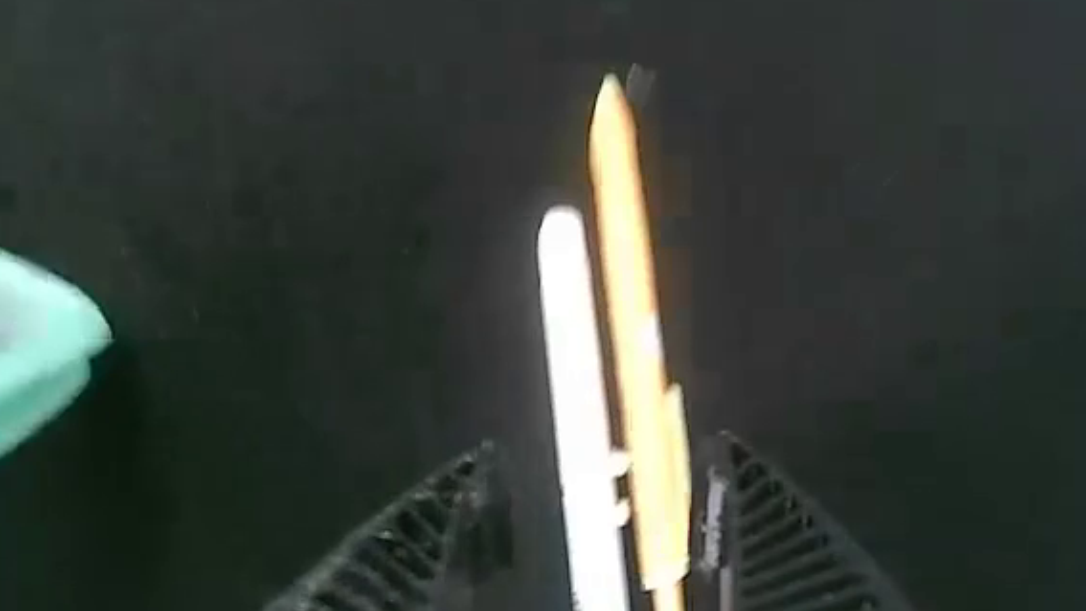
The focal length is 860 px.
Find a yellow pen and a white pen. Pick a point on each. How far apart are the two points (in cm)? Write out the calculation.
Yellow pen: at (634, 334), depth ≈ 22.4 cm
White pen: at (579, 485), depth ≈ 21.4 cm
Gap in the image plane ≈ 4.1 cm
Depth gap = 22.4 - 21.4 = 1.0 cm
Distance = sqrt(gap in the image plane^2 + depth gap^2) = sqrt(4.1^2 + 1.0^2) = 4.2 cm
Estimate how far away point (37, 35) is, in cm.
22.1
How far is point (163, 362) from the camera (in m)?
0.209
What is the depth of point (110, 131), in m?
0.218
